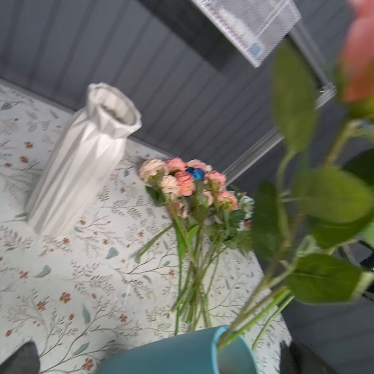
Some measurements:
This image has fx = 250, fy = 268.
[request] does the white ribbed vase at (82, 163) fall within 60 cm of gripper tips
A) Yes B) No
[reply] A)
